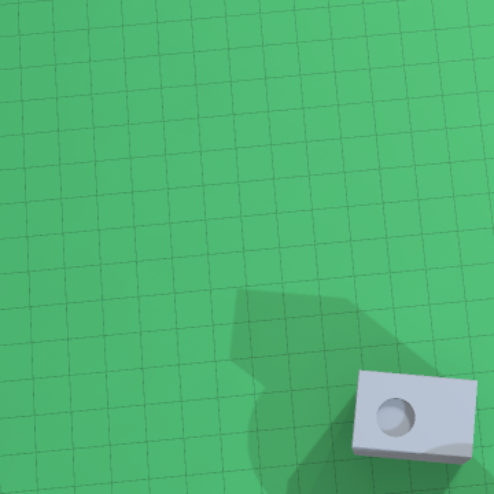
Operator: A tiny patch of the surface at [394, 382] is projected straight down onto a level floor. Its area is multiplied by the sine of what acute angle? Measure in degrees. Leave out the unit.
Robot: 90
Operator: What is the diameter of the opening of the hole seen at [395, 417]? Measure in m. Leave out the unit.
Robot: 0.020
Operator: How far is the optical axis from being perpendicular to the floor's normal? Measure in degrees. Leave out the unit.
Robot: 77
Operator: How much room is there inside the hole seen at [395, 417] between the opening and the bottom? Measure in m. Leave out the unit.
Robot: 0.006
